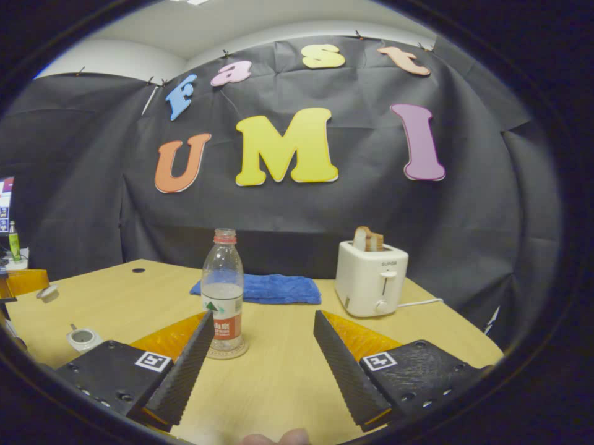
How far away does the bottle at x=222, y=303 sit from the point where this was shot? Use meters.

Depth: 0.239 meters.

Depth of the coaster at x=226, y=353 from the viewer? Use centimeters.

Looks like 24.1 centimeters.

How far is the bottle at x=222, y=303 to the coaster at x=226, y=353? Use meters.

About 0.118 meters.

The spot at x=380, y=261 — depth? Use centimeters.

It's roughly 38.2 centimeters from the lens.

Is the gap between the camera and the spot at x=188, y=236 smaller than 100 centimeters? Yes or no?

Yes

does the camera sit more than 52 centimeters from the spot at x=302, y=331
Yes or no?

No

